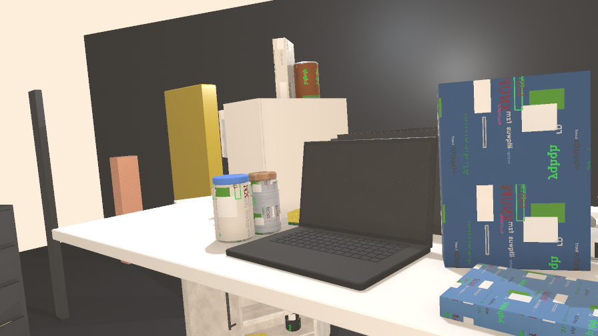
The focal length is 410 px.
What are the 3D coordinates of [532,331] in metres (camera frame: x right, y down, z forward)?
(0.248, 0.173, 0.439)

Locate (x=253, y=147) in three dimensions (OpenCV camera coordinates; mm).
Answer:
(-120, -54, 1106)

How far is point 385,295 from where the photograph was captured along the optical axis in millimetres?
581

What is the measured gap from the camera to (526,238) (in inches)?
25.03

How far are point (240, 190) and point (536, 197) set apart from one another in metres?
0.560

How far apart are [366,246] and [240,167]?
508mm

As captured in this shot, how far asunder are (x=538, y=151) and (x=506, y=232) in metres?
0.133

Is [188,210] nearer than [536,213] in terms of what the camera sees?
No

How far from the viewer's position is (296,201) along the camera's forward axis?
1161mm

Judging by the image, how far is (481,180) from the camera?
0.644 meters

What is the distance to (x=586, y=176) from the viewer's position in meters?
0.605

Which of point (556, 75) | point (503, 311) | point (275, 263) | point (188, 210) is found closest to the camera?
point (503, 311)

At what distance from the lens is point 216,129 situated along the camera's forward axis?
7.875 ft

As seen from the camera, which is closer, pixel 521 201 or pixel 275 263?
pixel 521 201

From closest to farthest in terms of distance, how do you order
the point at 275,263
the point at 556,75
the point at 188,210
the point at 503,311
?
the point at 503,311
the point at 556,75
the point at 275,263
the point at 188,210

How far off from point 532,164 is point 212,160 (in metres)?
1.952

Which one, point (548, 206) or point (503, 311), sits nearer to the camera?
point (503, 311)

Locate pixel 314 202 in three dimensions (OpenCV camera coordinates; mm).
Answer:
(36, 79, 949)

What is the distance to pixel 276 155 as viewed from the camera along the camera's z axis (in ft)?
3.639

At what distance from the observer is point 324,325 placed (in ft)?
6.501

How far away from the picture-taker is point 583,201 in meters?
0.610

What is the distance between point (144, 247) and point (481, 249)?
0.689 meters

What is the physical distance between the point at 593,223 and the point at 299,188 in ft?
2.243
